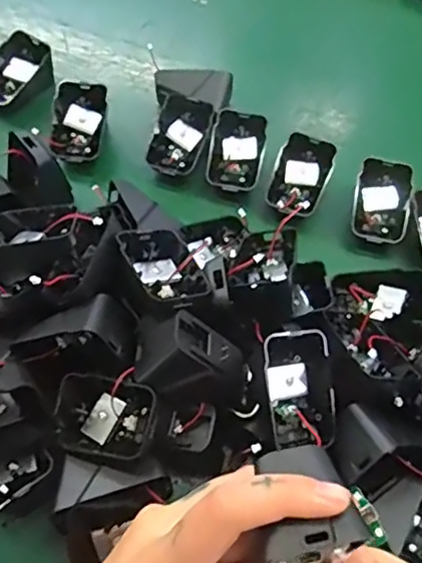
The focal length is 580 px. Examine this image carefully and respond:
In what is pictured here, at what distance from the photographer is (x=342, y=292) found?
433mm

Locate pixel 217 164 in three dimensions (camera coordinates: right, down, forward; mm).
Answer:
(5, -99, 491)

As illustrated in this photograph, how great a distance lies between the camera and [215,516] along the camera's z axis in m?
0.210

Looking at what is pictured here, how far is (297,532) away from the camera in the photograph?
0.687 ft

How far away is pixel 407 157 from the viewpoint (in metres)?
0.730

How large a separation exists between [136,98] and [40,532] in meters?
0.383

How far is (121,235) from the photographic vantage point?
391mm

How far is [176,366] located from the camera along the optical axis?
365 millimetres

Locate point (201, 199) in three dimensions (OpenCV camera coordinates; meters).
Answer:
(-0.007, -0.069, 0.495)

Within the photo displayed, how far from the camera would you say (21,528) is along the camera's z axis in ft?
1.214

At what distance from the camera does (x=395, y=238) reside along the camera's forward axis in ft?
1.502

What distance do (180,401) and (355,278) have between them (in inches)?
6.20

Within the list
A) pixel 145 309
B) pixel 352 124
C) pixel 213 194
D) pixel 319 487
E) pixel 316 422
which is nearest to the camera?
pixel 319 487

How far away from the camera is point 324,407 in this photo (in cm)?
35.5

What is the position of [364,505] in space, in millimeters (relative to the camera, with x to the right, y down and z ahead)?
(86, 126, 326)

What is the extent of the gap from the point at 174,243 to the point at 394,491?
0.690ft

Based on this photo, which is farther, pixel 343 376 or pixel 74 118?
pixel 74 118

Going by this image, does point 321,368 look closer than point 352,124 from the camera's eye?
Yes

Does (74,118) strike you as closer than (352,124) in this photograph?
Yes

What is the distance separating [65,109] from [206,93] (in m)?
0.122

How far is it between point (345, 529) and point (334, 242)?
0.318m

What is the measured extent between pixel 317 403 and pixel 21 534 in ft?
0.647

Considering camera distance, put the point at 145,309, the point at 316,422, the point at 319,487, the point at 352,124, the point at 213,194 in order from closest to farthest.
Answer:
the point at 319,487 < the point at 316,422 < the point at 145,309 < the point at 213,194 < the point at 352,124
